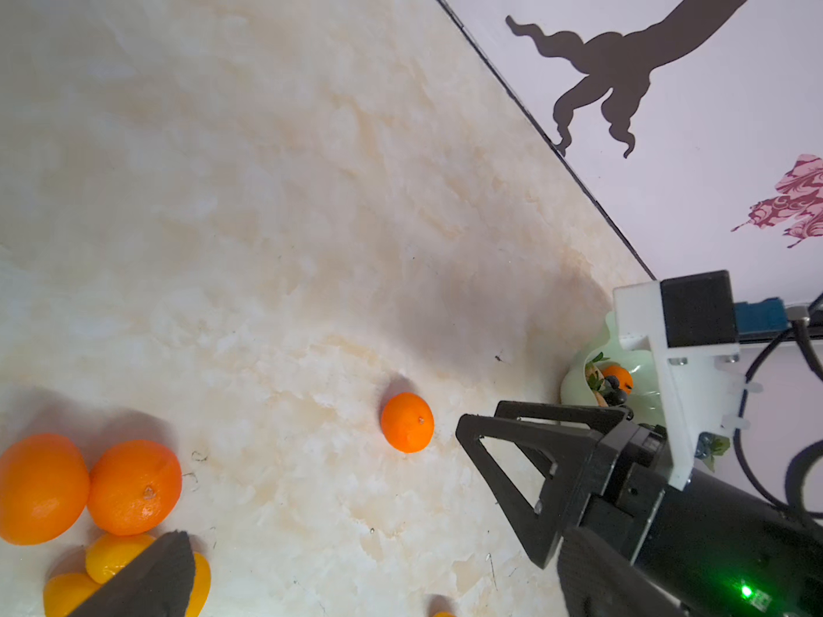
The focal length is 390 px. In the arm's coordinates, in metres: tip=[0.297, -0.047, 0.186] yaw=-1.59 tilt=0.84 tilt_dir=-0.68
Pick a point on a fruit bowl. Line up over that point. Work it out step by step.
Fruit bowl: at (574, 389)
Spot straight below the gripper: (203, 465)
Error right in the image ≈ 0.364 m
Error up in the image ≈ 0.047 m
Image right, in the arm's axes = (cos(yaw), sin(yaw)) = (cos(-1.59), sin(-1.59)) = (-0.019, -1.000)
Image up, in the arm's axes = (-sin(yaw), cos(yaw)) = (1.000, -0.019)
Move = error right × image right + error up × image up = 0.364 × (-0.019, -1.000) + 0.047 × (1.000, -0.019) = (0.040, -0.365) m
New position = tip + move = (0.297, -0.047) + (0.040, -0.365) = (0.337, -0.412) m
Distance to move = √(0.040² + (-0.365)²) = 0.367 m
Lined up to begin with (within 0.02 m)? 0.367 ≥ 0.02, so no
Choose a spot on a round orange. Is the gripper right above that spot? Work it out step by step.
Round orange: at (407, 415)
Spot straight below the gripper: (203, 465)
Error right in the image ≈ 0.139 m
Error up in the image ≈ 0.026 m
Image right, in the arm's axes = (cos(yaw), sin(yaw)) = (cos(-1.59), sin(-1.59)) = (-0.019, -1.000)
Image up, in the arm's axes = (-sin(yaw), cos(yaw)) = (1.000, -0.019)
Move = error right × image right + error up × image up = 0.139 × (-0.019, -1.000) + 0.026 × (1.000, -0.019) = (0.023, -0.139) m
New position = tip + move = (0.297, -0.047) + (0.023, -0.139) = (0.320, -0.186) m
Distance to move = √(0.023² + (-0.139)²) = 0.141 m
Lined up (within 0.02 m)? 0.141 ≥ 0.02, so no
